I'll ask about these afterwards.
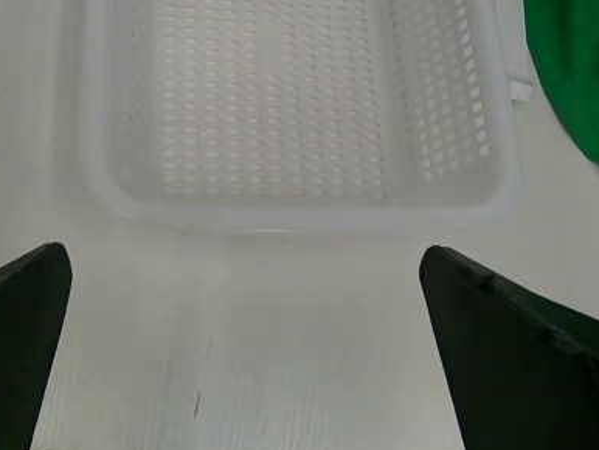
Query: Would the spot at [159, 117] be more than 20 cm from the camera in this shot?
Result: Yes
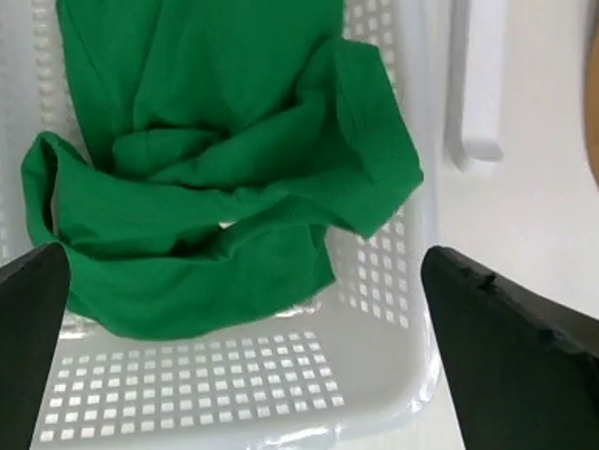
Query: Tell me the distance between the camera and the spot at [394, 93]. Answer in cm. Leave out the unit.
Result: 30.3
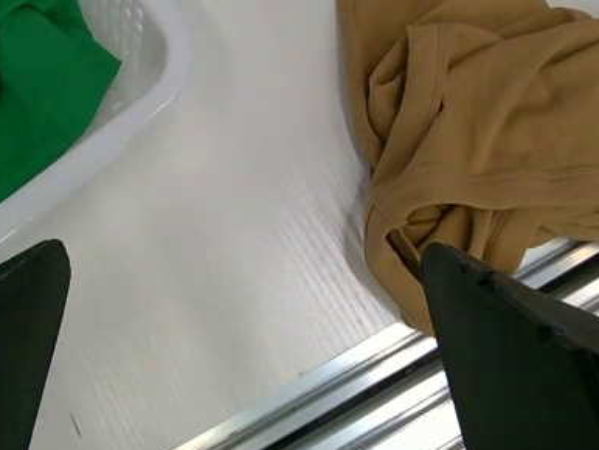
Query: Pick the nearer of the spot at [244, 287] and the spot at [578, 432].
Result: spot at [578, 432]
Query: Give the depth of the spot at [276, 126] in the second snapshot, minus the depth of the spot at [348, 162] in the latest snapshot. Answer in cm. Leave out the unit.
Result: -7.6
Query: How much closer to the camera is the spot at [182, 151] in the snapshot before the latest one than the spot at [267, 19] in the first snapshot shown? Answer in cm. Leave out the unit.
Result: 13.1
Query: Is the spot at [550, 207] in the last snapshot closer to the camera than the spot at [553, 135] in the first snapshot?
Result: Yes
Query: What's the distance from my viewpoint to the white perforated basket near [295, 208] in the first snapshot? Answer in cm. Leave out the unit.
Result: 34.4
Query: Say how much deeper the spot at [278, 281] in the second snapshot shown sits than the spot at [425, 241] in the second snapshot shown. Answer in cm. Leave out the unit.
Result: 5.5
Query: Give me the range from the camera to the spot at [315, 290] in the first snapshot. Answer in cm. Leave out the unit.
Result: 43.9
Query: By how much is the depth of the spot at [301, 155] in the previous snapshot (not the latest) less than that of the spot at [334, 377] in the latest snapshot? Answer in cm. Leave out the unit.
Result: 6.2
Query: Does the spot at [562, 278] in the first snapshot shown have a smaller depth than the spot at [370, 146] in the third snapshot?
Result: No
